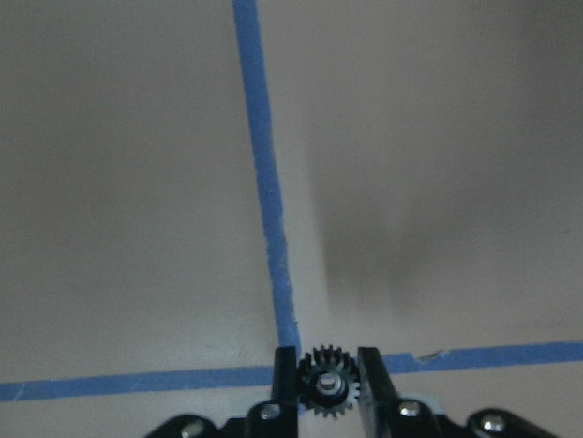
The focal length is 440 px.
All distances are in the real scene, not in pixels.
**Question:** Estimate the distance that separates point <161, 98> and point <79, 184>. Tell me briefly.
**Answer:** ~5.5 cm

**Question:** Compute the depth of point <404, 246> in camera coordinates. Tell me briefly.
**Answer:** Point <404, 246> sits about 19.0 cm away.

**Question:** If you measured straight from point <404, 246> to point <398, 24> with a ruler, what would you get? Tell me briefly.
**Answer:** The distance is about 9.2 cm.

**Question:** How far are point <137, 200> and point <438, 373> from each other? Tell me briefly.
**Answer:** About 15.8 cm apart.

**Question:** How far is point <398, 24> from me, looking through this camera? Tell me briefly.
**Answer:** Depth: 17.7 cm.

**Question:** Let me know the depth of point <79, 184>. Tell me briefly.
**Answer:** Approximately 19.8 cm.

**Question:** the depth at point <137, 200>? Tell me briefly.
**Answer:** Depth: 19.7 cm.

